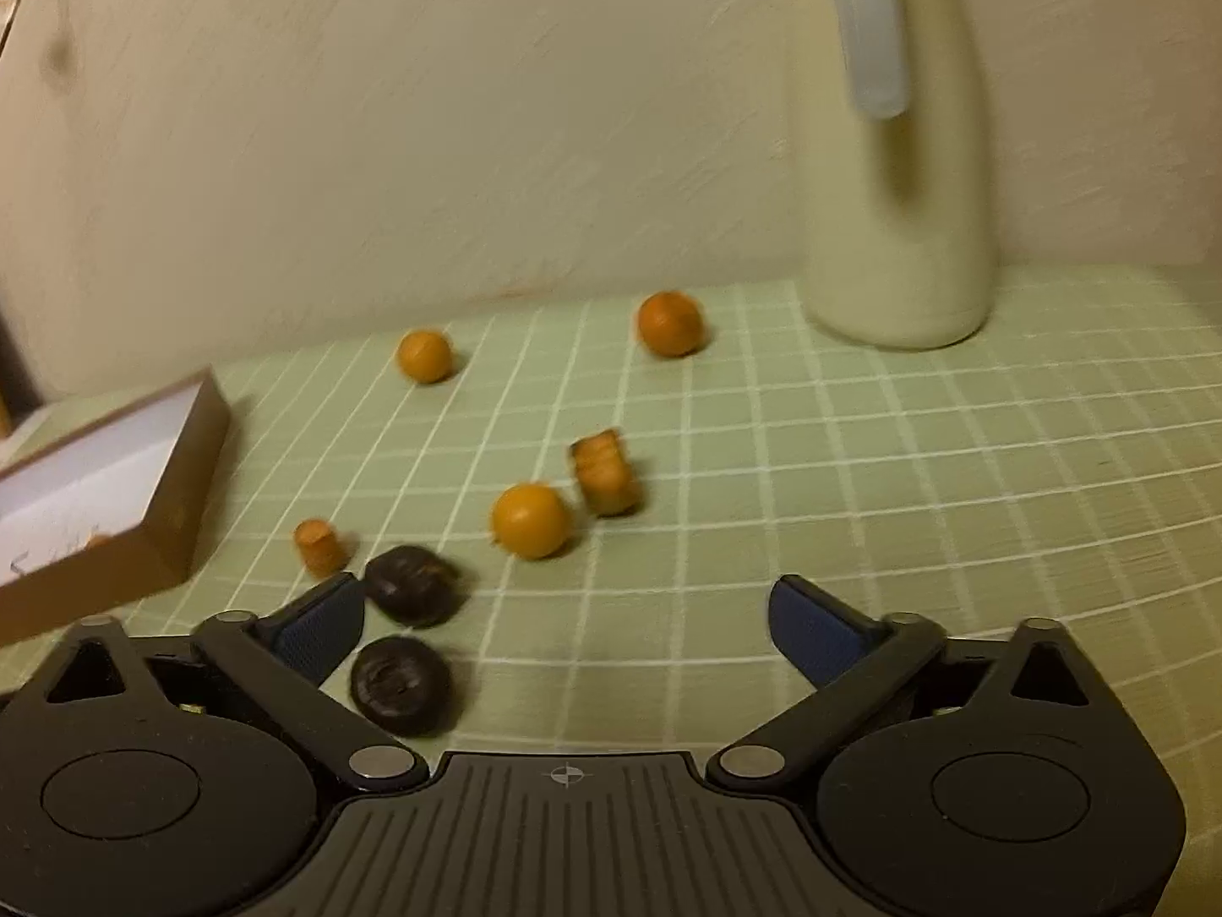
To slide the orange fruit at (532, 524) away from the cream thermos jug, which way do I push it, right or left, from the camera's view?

left

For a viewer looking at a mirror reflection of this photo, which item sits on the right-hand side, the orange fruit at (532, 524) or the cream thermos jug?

the orange fruit

